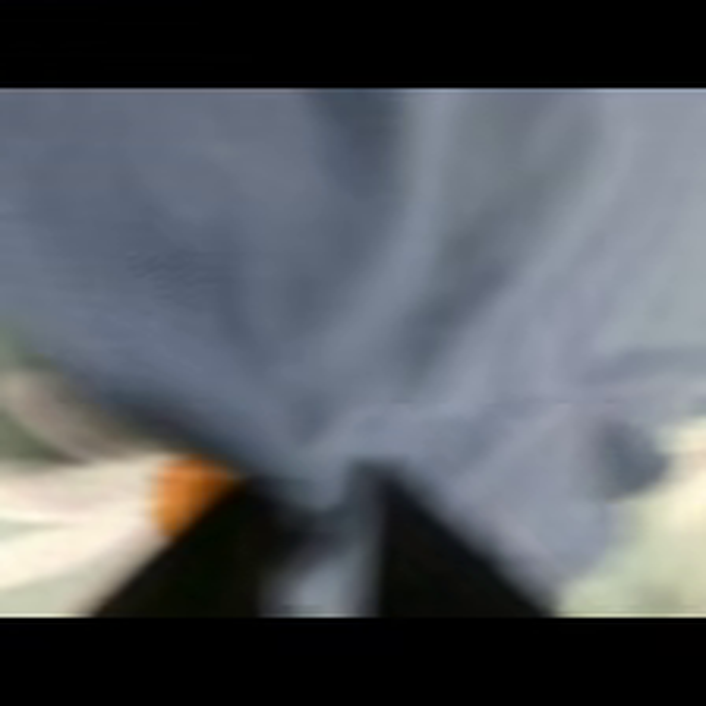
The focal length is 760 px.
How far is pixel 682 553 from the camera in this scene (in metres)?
0.417

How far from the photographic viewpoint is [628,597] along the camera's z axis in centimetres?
40.2

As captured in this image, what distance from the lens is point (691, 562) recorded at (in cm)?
43.5

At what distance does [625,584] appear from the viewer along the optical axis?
1.285 ft
